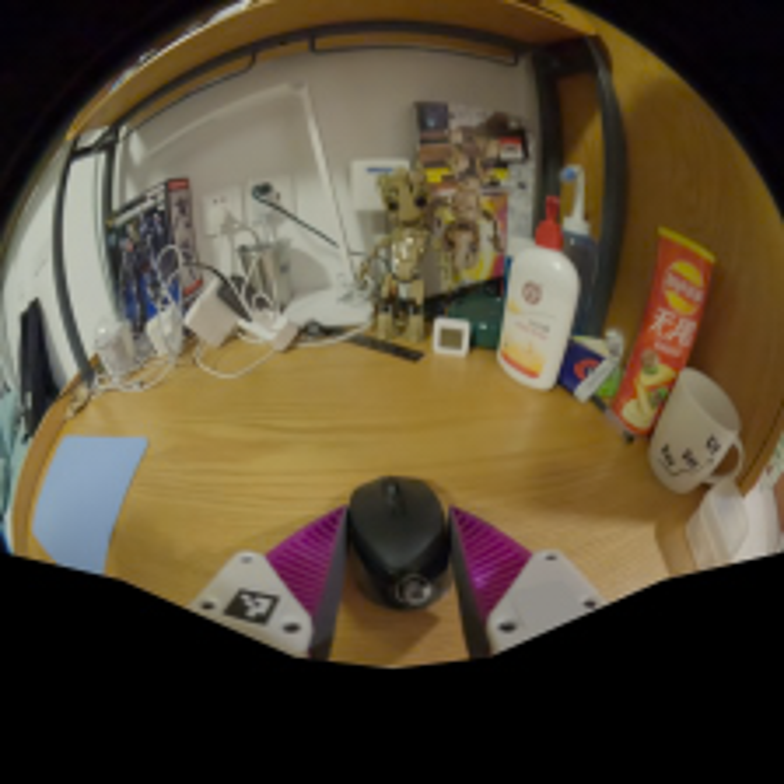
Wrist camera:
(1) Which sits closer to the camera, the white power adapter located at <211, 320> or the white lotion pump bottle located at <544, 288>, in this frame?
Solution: The white lotion pump bottle
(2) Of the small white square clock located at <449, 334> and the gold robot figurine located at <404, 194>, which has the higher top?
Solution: The gold robot figurine
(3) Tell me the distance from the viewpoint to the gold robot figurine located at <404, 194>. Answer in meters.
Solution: About 0.345 m
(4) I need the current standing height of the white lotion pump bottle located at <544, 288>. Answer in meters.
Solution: About 0.165 m
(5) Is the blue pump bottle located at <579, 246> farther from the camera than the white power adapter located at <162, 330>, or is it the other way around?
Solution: The white power adapter
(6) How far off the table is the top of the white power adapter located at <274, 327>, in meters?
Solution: About 0.041 m
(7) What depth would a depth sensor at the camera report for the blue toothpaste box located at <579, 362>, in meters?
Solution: About 0.310 m
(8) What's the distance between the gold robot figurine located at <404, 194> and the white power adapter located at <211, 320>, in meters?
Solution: About 0.330 m
